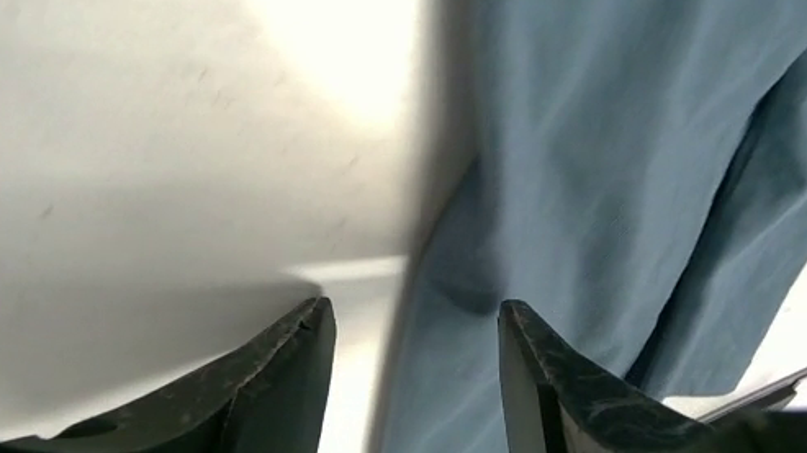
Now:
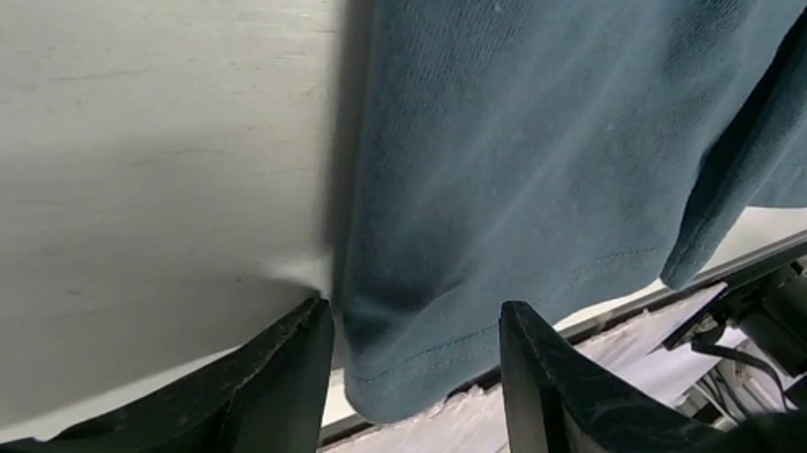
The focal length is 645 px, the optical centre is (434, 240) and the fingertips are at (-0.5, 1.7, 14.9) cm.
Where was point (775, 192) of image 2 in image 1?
[694, 385]
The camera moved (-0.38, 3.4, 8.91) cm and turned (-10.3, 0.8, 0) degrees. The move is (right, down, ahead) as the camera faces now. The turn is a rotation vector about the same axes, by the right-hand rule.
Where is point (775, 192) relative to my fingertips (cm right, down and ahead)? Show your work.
Same point in image 1: (694, 385)
Lens distortion: small
With the camera's turn undone = (694, 385) rotated by (10.3, -0.8, 0) degrees = (678, 266)
Shift in x = 678 - 775 = -97 px
Pixels from centre = 678 - 434 = 244 px
Depth = (focal length * move right - pixels from centre * move ahead) / shift = (645 * (-0.38) - 244 * 8.91) / (-97) = (-245.1 - 2174.04) / (-97) = -2419.14 / (-97) = 24.9 cm
Right of the camera = (x - centre x) * depth / focal length = (775 - 434) * 24.9 / 645 = 13.2 cm
Down from the camera = (y - centre y) * depth / focal length = (192 - 240) * 24.9 / 645 = -1.9 cm
Offset = (right, down, depth) - fingertips = (13.2, -1.9, 24.9) - (-0.5, 1.7, 14.9) = (13.7, -3.6, 10.0) cm
Between the fingers? no
